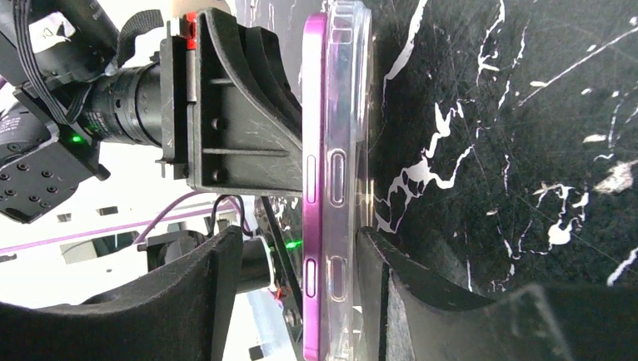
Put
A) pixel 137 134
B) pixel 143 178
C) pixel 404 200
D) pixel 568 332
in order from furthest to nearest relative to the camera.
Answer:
pixel 143 178, pixel 137 134, pixel 404 200, pixel 568 332

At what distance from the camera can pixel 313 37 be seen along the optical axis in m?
0.132

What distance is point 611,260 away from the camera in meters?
0.089

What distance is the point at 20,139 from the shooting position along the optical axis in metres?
0.228

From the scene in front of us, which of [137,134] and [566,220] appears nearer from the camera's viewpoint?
[566,220]

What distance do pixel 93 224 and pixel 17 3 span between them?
2.065 ft

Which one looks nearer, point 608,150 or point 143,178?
point 608,150

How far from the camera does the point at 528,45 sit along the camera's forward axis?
0.333 feet

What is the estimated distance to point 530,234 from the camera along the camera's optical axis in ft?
0.362

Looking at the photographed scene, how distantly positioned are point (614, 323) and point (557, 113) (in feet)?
0.265

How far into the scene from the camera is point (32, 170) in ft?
0.763

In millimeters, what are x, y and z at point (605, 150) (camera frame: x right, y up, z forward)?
(69, 7, 87)

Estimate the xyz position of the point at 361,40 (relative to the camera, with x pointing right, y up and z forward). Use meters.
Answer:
(0.016, 0.052, 0.136)

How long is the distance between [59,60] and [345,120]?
7.33 inches

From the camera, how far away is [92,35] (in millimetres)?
215

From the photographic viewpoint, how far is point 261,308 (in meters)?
0.666

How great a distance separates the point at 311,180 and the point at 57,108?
7.65 inches

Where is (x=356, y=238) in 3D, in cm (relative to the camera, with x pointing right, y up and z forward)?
(1.5, -2.2, 14.0)

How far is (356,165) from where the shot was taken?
0.138 m

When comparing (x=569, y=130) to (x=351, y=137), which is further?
(x=351, y=137)

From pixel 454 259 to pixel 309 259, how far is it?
0.058m

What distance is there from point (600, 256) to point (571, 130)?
0.109 ft

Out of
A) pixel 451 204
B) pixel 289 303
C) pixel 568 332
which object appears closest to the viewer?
pixel 568 332
